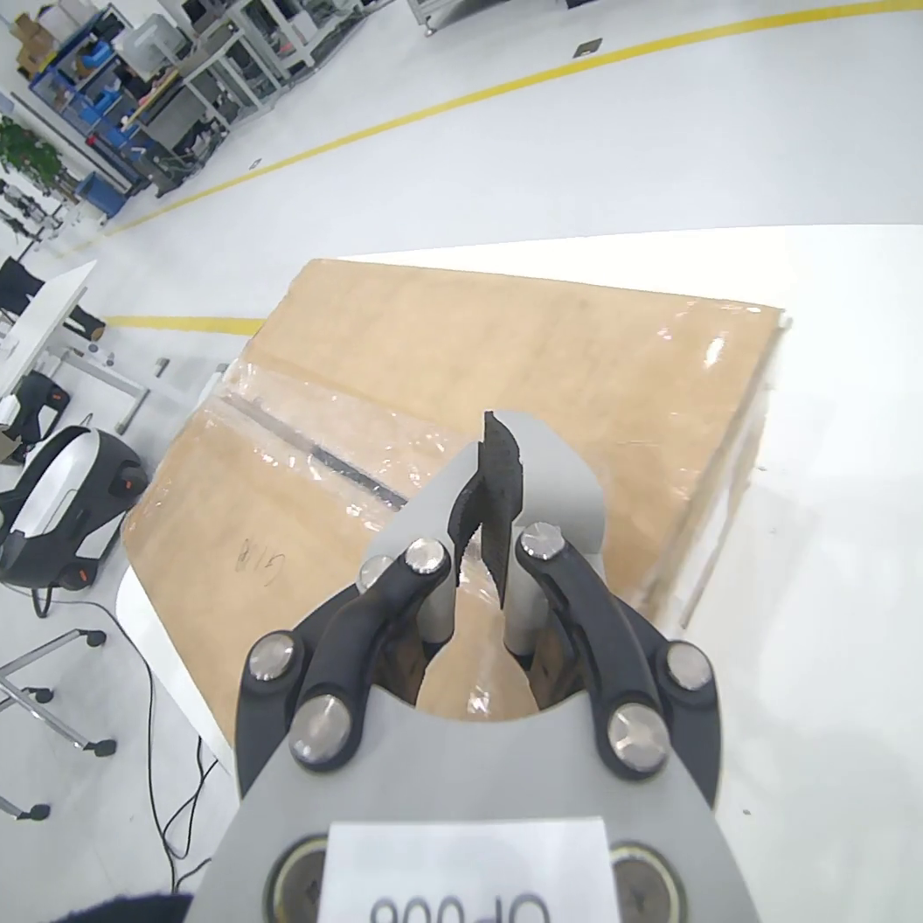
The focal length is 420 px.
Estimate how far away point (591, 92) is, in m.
1.593
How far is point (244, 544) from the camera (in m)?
0.215
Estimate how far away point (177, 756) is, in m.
1.149
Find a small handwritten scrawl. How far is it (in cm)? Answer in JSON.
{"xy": [260, 554], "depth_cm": 20.7}
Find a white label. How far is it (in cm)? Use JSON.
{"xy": [464, 871], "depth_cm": 4.7}
